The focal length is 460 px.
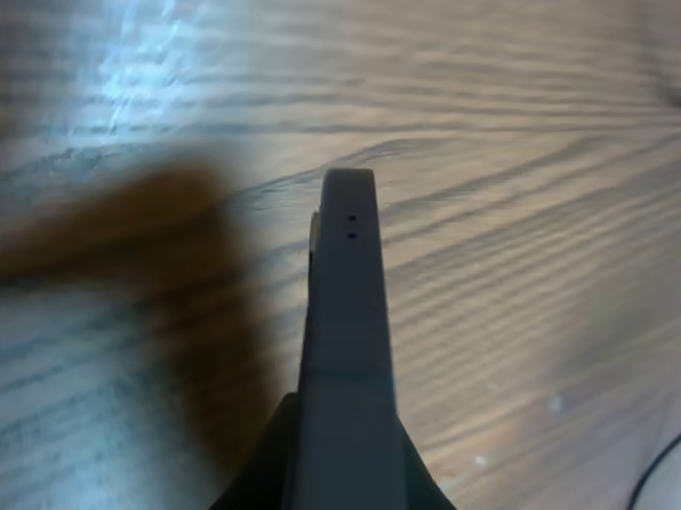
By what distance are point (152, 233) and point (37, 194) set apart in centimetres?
2.3

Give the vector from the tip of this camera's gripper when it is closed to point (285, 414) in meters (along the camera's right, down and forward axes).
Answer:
(-0.005, -0.006, -0.014)

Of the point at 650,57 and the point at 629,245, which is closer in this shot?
the point at 650,57

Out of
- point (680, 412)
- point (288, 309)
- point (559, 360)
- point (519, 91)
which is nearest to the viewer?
point (288, 309)

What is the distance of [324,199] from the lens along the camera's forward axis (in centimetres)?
10.2

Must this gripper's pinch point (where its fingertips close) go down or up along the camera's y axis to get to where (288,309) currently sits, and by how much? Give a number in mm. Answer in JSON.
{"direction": "up", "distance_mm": 19}

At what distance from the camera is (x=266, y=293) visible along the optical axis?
0.12 meters

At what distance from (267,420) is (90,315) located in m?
0.06

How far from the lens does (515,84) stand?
15.2 centimetres

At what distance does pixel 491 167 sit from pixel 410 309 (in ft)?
0.18

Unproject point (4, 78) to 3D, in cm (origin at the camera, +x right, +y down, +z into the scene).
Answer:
(-5.9, -3.1, 7.8)

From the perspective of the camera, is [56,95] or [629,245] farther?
[629,245]

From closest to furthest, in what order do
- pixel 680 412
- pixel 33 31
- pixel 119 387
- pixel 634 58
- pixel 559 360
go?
pixel 33 31 < pixel 119 387 < pixel 634 58 < pixel 559 360 < pixel 680 412

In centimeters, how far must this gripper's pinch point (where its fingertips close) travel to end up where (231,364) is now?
3.7

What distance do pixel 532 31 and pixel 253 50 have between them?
9.8cm

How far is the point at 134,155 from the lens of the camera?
93mm

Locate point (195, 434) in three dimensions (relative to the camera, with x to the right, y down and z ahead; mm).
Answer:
(-39, 49, 123)

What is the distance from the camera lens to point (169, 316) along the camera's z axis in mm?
109

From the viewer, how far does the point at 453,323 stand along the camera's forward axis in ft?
0.57

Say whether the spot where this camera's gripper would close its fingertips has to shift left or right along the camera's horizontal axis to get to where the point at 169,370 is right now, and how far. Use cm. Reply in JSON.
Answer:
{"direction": "left", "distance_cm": 3.8}

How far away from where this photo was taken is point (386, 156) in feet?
0.43

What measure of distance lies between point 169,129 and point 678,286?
12.54 inches

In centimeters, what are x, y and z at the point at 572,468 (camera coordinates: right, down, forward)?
(14.3, 13.2, 28.8)

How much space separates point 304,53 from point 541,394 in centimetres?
20.1

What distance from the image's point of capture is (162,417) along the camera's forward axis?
11.6 centimetres

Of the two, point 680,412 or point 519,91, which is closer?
point 519,91

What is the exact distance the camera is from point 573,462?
0.939ft
